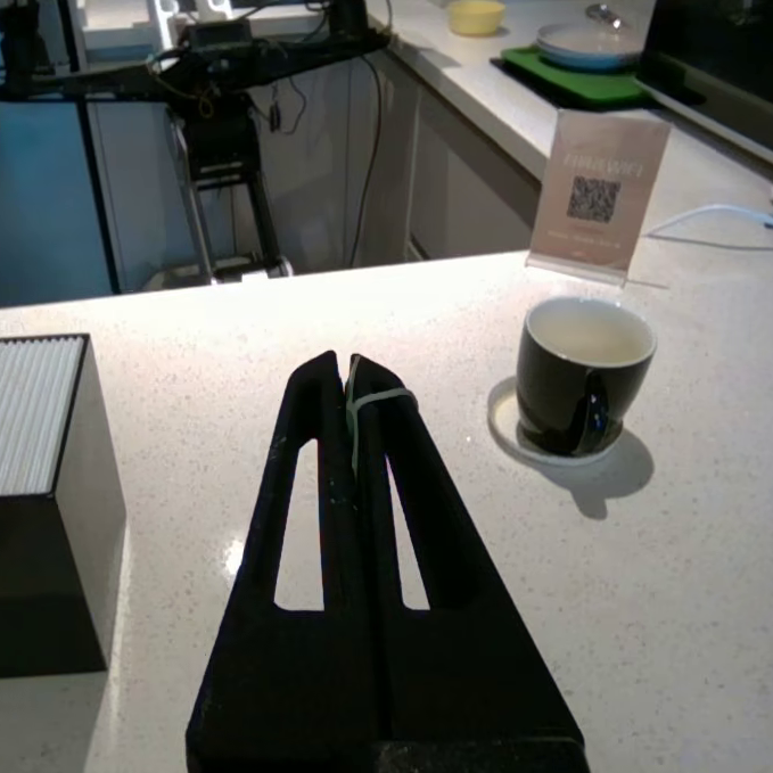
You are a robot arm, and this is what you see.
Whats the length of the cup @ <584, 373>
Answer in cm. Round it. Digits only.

12

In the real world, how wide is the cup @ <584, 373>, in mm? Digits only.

82

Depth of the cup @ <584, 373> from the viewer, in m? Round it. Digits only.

0.50

